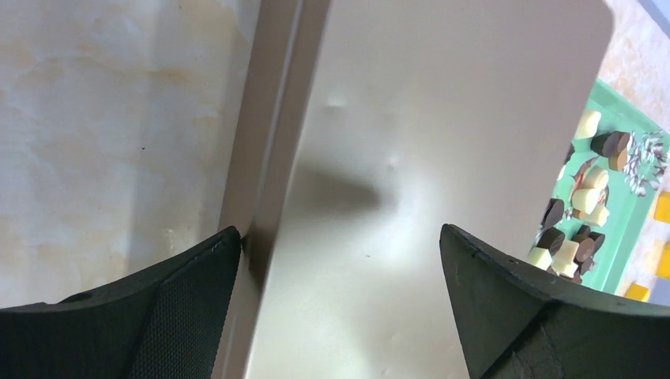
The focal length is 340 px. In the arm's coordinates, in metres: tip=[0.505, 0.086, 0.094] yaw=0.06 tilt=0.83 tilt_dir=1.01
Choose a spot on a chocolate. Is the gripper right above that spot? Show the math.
Chocolate: pixel (559, 205)
Spot straight below the gripper: (340, 233)
Offset right in the picture: about 0.298 m
Offset up in the picture: about -0.043 m (measured in the arm's xy plane; from this camera angle, the point appears above the landing spot)
Picture right, in the arm's axes = (cos(yaw), sin(yaw)) = (cos(0.06), sin(0.06)) = (0.998, 0.060)
Picture up, in the arm's axes = (-sin(yaw), cos(yaw)) = (-0.060, 0.998)
Move = offset right * picture right + offset up * picture up = 0.298 * (0.998, 0.060) + (-0.043) * (-0.060, 0.998) = (0.300, -0.025) m
Target = tip + move = (0.505, 0.086) + (0.300, -0.025) = (0.805, 0.061) m
Length of the move = sqrt(0.300^2 + (-0.025)^2) = 0.301 m
Lined up (within 0.02 m)? 0.301 >= 0.02, so no
